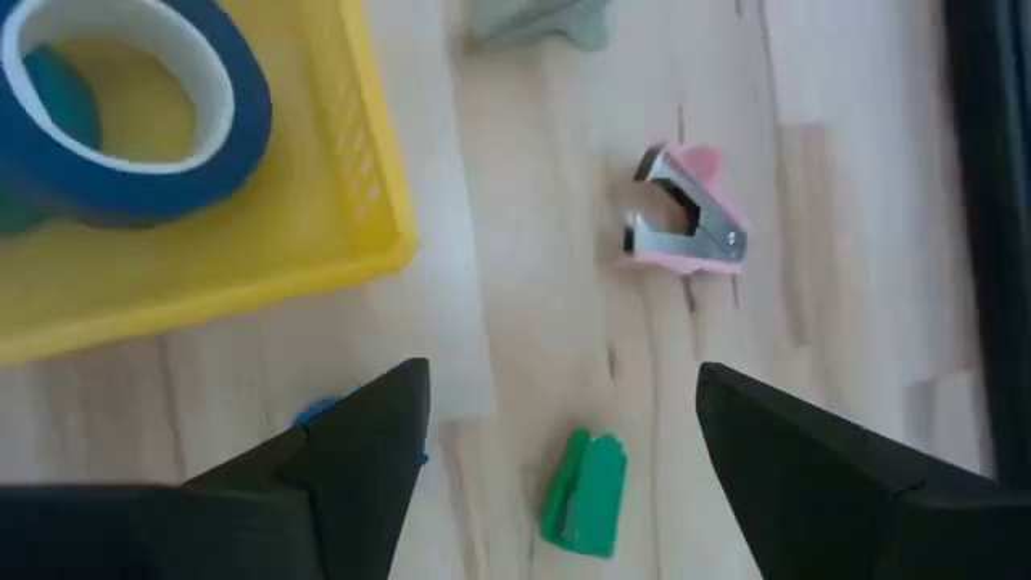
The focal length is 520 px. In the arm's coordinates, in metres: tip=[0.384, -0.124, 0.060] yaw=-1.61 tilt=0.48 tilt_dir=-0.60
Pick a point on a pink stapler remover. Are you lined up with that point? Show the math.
Pink stapler remover: pixel (687, 226)
Going straight down, the gripper lands at: (492, 356)
Offset right in the image ≈ 0.070 m
Offset up in the image ≈ 0.046 m
Image right, in the arm's axes = (cos(yaw), sin(yaw)) = (cos(-1.61), sin(-1.61)) = (-0.039, -0.999)
Image up, in the arm's axes = (-sin(yaw), cos(yaw)) = (0.999, -0.039)
Move = offset right * image right + offset up * image up = 0.070 * (-0.039, -0.999) + 0.046 * (0.999, -0.039) = (0.043, -0.072) m
New position = tip + move = (0.384, -0.124) + (0.043, -0.072) = (0.427, -0.196) m
Distance to move = sqrt(0.043^2 + (-0.072)^2) = 0.084 m
Lined up (within 0.02 m)? 0.084 >= 0.02, so no
